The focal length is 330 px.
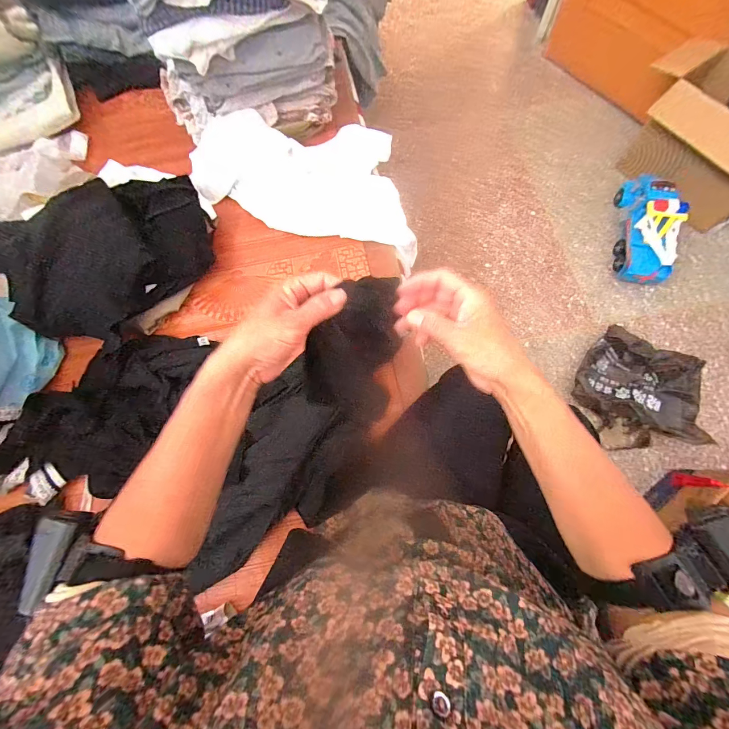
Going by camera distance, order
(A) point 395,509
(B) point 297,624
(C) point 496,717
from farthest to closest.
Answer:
1. (A) point 395,509
2. (B) point 297,624
3. (C) point 496,717

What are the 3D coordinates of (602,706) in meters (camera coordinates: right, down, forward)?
(0.120, 0.173, 0.165)

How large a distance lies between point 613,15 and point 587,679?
1.60 m

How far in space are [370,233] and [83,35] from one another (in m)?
0.75

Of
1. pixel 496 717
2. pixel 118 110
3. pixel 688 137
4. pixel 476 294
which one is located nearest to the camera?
pixel 496 717

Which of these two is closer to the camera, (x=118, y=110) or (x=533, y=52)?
(x=118, y=110)

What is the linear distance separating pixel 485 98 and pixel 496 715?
1.59 meters

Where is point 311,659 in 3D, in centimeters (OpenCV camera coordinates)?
(-3.2, 17.7, 19.6)

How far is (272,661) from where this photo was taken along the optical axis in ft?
0.62

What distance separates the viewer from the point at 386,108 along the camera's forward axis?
124.9 cm

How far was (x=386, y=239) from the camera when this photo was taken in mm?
636

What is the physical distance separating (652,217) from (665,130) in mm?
261

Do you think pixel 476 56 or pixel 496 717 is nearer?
pixel 496 717

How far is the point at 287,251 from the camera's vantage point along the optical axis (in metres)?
0.65

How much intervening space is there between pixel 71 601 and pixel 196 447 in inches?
4.50

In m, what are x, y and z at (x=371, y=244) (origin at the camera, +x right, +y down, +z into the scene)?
(0.014, -0.230, 0.628)

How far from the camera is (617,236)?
1.02 metres

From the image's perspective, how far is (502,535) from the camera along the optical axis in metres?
0.36

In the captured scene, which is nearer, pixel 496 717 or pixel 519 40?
pixel 496 717

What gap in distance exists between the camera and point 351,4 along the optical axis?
2.557ft

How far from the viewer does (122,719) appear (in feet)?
0.53

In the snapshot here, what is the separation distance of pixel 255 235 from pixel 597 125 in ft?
4.03

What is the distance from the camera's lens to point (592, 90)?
1.13 meters
